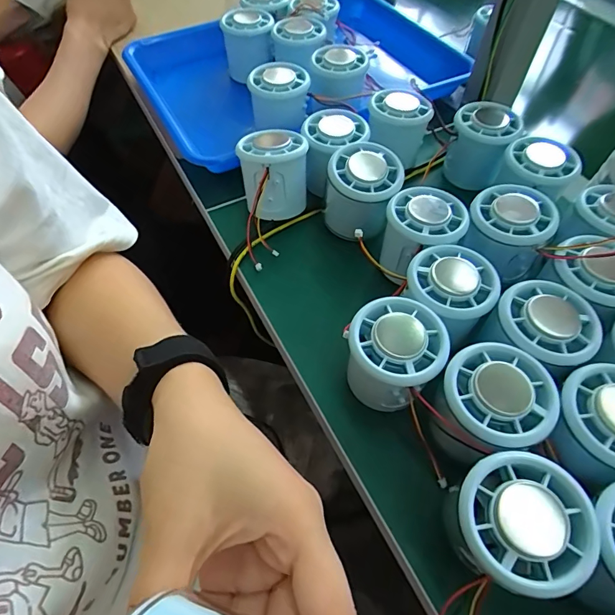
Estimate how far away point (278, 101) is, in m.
0.374
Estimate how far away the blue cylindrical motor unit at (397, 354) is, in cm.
26.0
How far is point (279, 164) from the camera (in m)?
0.321
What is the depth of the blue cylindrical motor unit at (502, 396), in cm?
24.3
